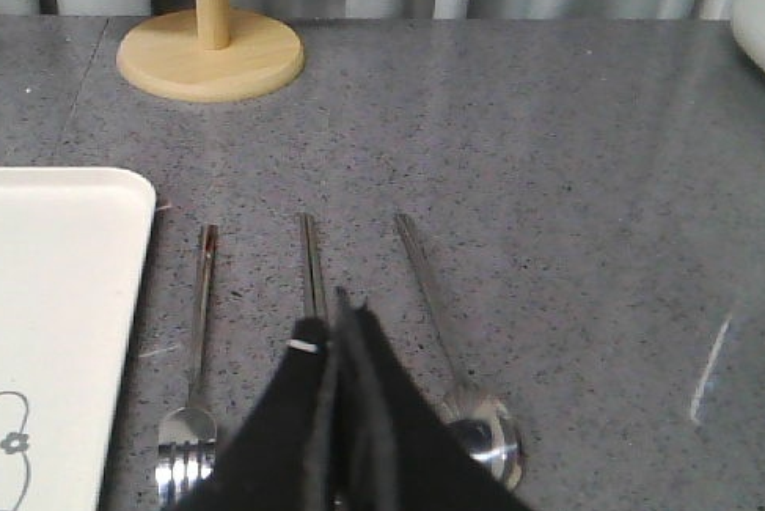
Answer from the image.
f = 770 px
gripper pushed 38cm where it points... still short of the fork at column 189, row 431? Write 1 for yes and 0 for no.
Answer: 0
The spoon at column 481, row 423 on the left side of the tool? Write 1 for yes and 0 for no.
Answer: 0
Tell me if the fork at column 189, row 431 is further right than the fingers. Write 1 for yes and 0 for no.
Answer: 0
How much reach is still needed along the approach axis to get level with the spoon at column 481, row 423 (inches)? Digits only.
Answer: 7.2
